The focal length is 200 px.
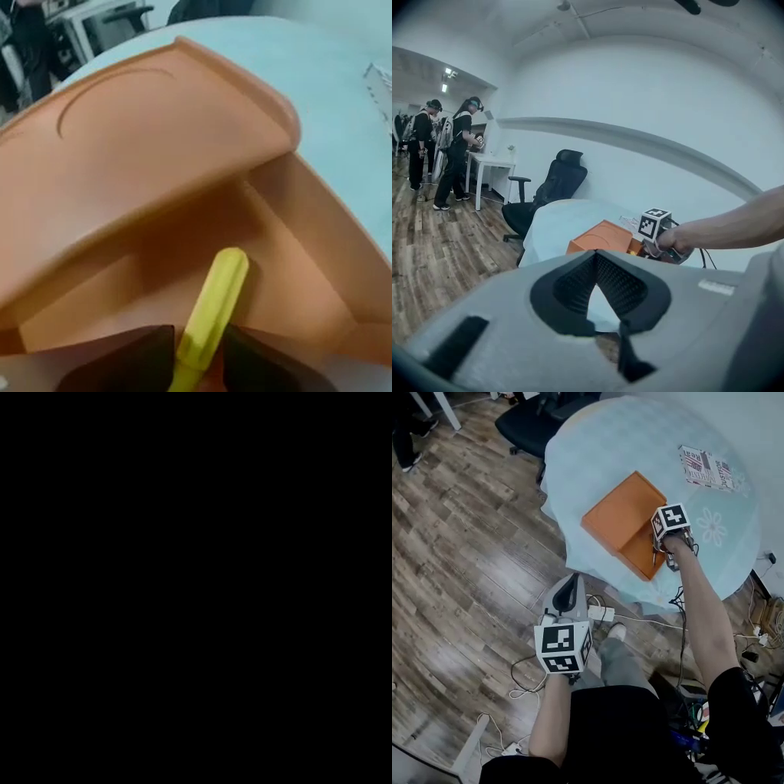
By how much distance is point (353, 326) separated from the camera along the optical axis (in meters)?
0.10

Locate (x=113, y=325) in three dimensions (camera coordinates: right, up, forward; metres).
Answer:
(-0.064, -0.095, 0.122)

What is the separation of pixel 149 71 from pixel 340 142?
0.663ft

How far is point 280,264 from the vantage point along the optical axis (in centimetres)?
13.4

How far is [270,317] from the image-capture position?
0.12m

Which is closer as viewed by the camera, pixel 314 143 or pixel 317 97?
pixel 314 143

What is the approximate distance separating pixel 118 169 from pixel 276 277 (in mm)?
125

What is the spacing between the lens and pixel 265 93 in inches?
3.94

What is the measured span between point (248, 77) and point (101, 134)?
3.52 inches

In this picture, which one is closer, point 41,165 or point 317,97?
point 41,165

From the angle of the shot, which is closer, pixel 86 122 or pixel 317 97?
pixel 86 122

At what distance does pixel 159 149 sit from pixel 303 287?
13.4 cm

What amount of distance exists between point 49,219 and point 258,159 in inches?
4.17

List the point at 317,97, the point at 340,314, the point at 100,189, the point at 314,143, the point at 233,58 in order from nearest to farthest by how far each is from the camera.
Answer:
the point at 100,189, the point at 340,314, the point at 314,143, the point at 317,97, the point at 233,58

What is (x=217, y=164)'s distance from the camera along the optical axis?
0.09 metres

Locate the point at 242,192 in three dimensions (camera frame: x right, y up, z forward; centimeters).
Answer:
(3.9, 0.4, 16.7)

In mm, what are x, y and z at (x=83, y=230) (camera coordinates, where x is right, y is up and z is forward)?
(-49, -13, 79)

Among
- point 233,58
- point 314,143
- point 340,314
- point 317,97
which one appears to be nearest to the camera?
point 340,314

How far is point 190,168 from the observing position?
0.09 meters

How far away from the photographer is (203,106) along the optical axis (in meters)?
0.11

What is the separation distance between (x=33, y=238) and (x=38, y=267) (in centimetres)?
1.6

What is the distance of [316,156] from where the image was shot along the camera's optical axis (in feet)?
0.60

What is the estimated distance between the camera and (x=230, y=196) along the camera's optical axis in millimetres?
166
